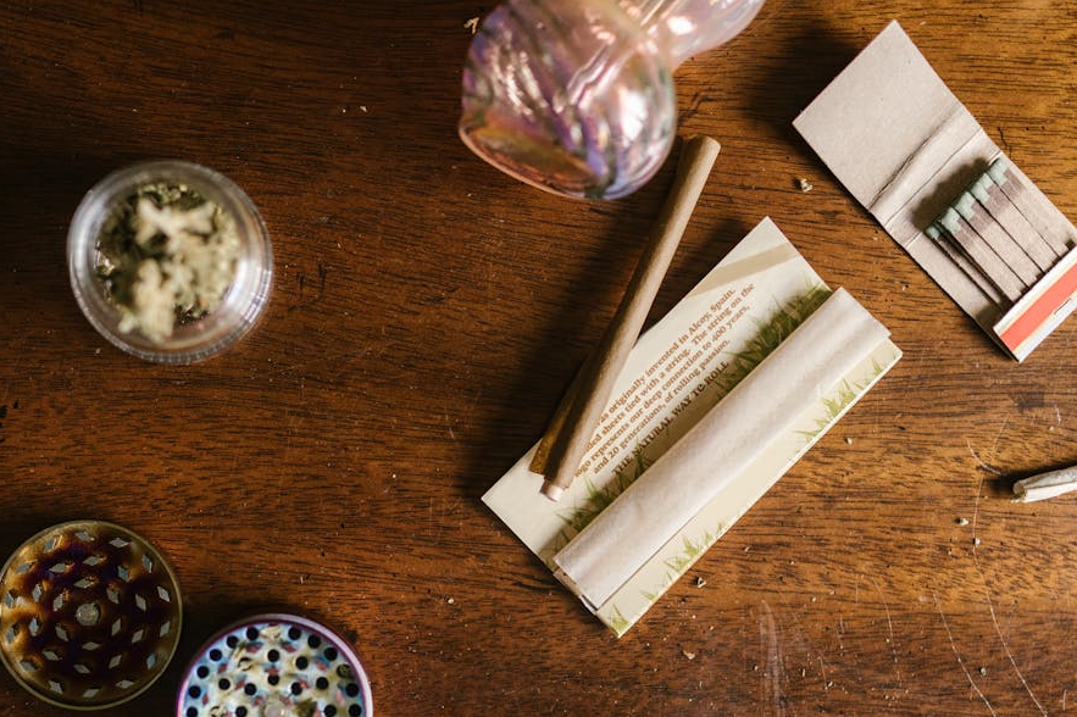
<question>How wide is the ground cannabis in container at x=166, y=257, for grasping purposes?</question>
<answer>4.0 centimetres</answer>
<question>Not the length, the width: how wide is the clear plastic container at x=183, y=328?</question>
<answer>5.6 centimetres</answer>
